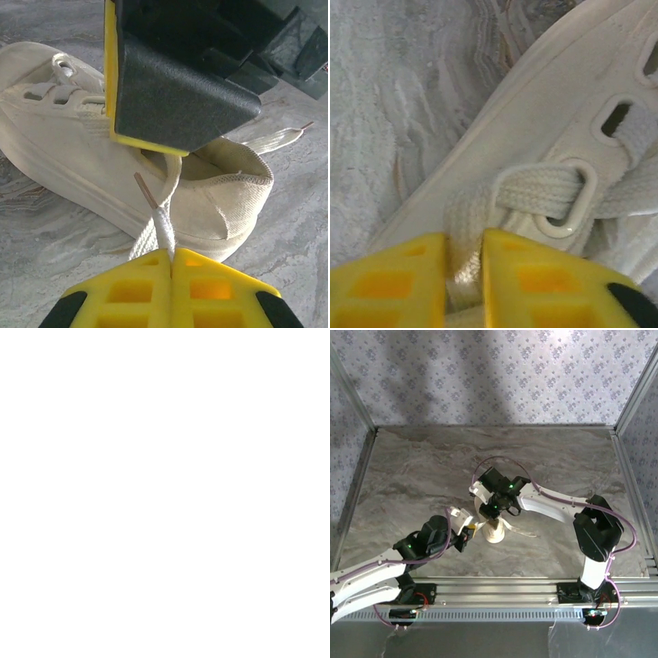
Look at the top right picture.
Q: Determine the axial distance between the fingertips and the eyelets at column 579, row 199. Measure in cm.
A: 0.8 centimeters
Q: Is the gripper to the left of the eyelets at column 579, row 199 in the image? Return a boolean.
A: True
